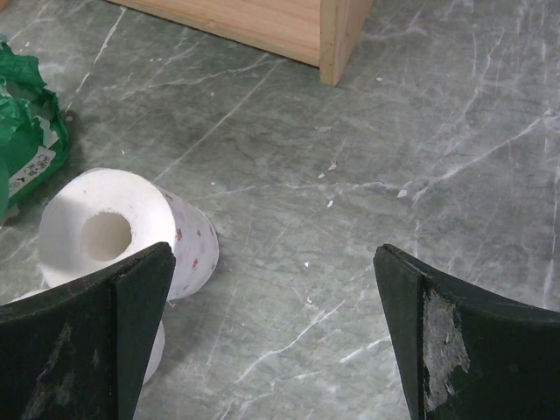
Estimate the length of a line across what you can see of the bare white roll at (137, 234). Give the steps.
Real size ~ 14.8 cm
Edge pixels: (40, 223), (217, 243)
Size in pixels = sqrt((217 - 40)**2 + (243 - 223)**2) = 178 px
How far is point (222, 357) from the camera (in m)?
0.34
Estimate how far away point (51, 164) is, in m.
0.37
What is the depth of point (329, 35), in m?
0.29
